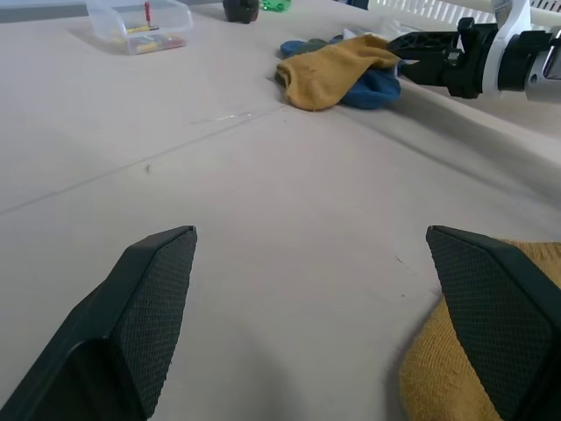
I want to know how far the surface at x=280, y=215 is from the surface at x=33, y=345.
About 5.3 in
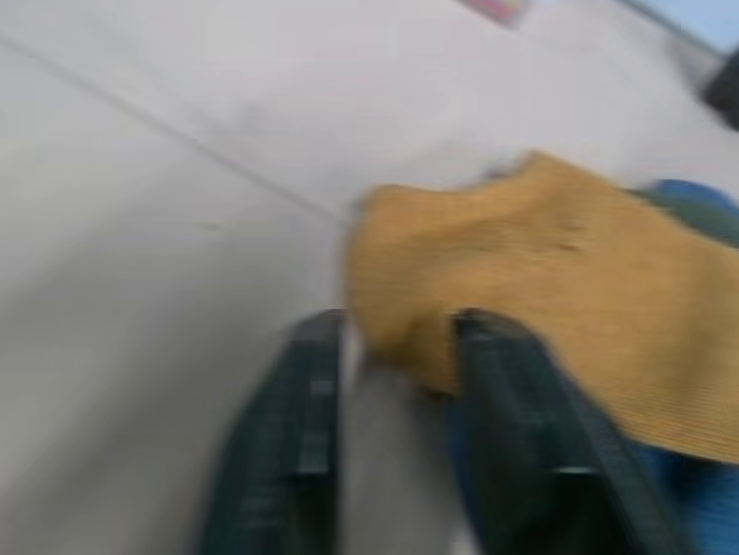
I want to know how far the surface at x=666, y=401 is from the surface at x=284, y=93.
About 5.3 in
